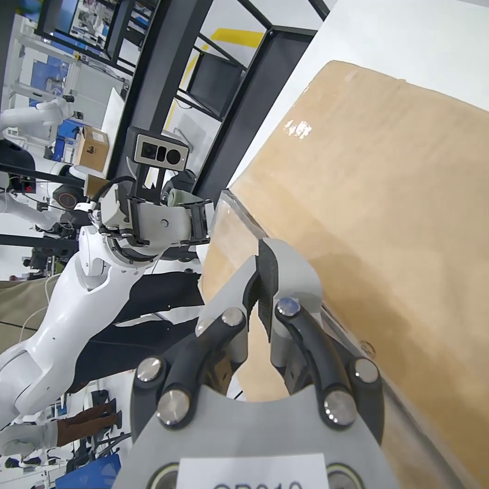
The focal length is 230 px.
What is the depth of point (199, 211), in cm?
25.2
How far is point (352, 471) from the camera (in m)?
0.05
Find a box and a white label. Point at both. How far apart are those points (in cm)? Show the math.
Box: pixel (93, 143), depth ≈ 122.0 cm
White label: pixel (289, 471), depth ≈ 4.6 cm
Offset in the image plane ≈ 112.4 cm
Depth offset = 122.0 − 4.6 = 117.4 cm
Total distance = √(offset in the image plane² + depth offset²) = √(112.4² + 117.4²) = 162.5 cm
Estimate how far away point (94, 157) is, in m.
1.24
